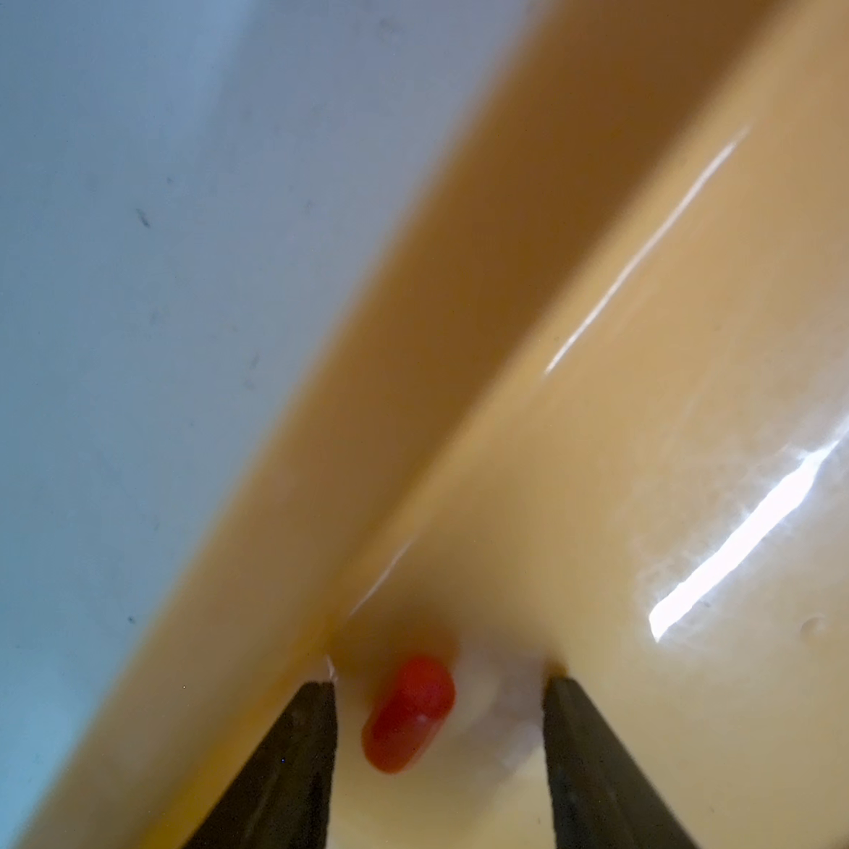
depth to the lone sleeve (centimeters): 9.4
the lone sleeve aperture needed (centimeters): 1.3
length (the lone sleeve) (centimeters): 2.5
